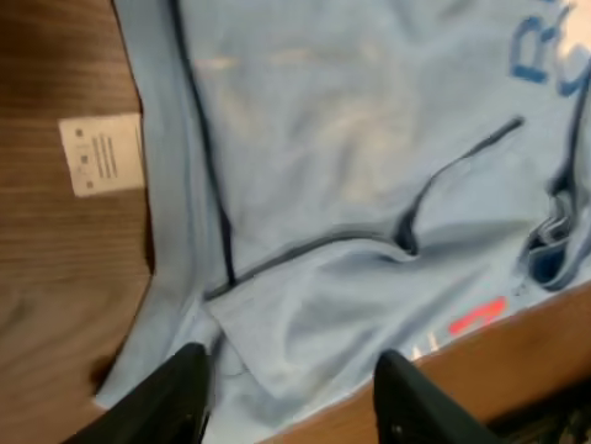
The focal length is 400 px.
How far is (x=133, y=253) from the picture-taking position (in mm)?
150

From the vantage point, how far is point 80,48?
11.7 cm

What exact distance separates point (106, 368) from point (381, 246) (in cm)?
13.8

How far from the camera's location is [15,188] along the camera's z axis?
0.407 ft

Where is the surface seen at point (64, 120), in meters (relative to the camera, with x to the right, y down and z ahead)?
(-0.071, -0.031, 0.123)

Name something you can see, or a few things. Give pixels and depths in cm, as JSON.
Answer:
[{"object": "white care label", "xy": [101, 156], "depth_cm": 13.2}]

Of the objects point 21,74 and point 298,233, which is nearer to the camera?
point 21,74

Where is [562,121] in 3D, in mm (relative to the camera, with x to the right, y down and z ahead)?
(158, -59, 235)

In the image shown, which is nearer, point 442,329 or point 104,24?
point 104,24

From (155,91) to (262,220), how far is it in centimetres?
6.5

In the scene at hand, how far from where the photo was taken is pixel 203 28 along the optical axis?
130 millimetres

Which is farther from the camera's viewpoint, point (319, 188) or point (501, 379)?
point (501, 379)

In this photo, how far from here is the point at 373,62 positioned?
0.16m

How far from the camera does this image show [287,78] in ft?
0.49

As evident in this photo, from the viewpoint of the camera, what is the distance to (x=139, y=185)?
0.14 metres

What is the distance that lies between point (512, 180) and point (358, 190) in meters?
0.11

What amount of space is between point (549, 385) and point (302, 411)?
12.43 inches

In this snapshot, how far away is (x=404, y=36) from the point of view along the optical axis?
16.5 cm
